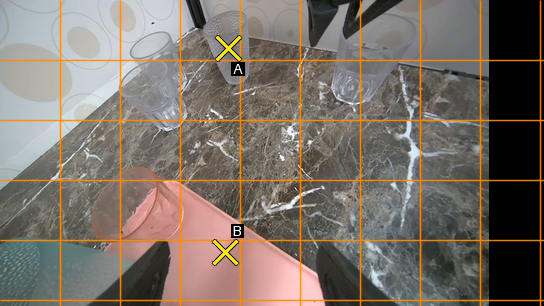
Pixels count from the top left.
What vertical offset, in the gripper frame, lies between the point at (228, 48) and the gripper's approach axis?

up by 10.6 centimeters

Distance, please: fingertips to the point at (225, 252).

around 13.1 centimeters

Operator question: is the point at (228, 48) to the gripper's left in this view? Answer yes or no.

yes

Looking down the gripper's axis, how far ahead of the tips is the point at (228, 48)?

around 28.3 centimeters

